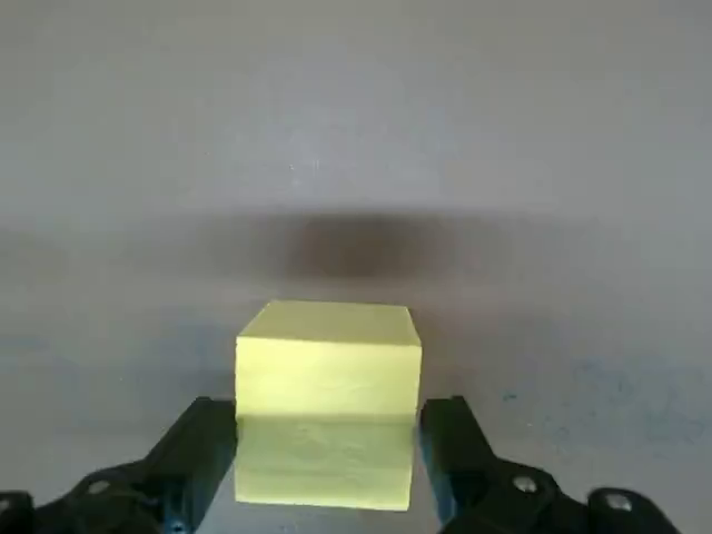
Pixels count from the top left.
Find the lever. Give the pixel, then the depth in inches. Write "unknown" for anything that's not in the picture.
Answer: unknown
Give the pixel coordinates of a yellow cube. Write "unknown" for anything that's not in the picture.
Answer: (328, 389)
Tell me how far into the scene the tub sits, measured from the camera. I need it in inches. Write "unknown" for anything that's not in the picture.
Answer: unknown
